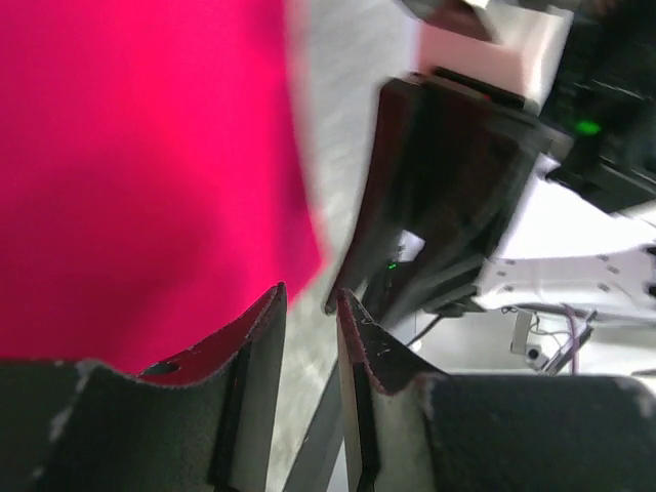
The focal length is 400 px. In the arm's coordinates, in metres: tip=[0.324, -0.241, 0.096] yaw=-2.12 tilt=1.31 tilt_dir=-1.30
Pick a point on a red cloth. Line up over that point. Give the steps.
Red cloth: pixel (154, 205)
Spot straight below the gripper: (142, 279)
Offset right in the picture ~ 0.007 m
Offset up in the picture ~ 0.033 m
Picture right, in the arm's axes = (cos(yaw), sin(yaw)) = (cos(-2.12), sin(-2.12)) = (-0.522, -0.853)
Picture up, in the arm's axes = (-sin(yaw), cos(yaw)) = (0.853, -0.522)
Move = offset right * picture right + offset up * picture up = 0.007 * (-0.522, -0.853) + 0.033 * (0.853, -0.522) = (0.024, -0.023) m
Goal = tip + move = (0.324, -0.241) + (0.024, -0.023) = (0.348, -0.264) m
Length of the move = sqrt(0.024**2 + (-0.023)**2) = 0.033 m
Already lined up (within 0.02 m)? 0.033 >= 0.02, so no
